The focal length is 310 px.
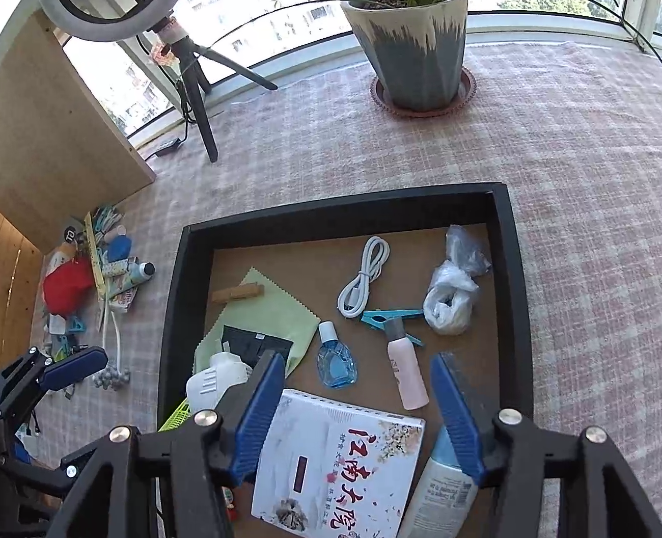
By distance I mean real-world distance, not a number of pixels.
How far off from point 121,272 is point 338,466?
0.410m

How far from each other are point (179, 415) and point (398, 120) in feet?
1.292

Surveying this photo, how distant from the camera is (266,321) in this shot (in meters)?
0.297

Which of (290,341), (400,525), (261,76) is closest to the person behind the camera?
(400,525)

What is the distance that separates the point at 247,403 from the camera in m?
0.085

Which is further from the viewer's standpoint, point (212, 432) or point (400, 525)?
point (400, 525)

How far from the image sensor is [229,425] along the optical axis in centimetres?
7.5

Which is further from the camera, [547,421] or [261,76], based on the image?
[261,76]

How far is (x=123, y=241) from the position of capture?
1.406 feet

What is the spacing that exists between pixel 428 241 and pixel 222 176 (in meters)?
0.290

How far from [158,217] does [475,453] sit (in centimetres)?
49.2

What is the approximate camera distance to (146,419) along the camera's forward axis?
31.5 cm

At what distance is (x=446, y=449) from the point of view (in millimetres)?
185

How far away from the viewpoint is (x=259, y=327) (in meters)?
0.297

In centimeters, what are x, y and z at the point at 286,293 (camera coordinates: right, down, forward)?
(-4.3, 2.3, 30.1)

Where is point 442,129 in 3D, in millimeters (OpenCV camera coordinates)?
(123, -158, 314)

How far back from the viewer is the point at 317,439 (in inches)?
8.22

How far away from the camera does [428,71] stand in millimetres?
266

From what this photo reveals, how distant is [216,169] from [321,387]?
1.081 feet

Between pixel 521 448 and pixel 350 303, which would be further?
pixel 350 303

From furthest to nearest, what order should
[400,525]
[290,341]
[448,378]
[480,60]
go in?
[480,60]
[290,341]
[400,525]
[448,378]

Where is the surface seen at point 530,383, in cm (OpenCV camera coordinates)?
(13.0, 7.6, 16.7)
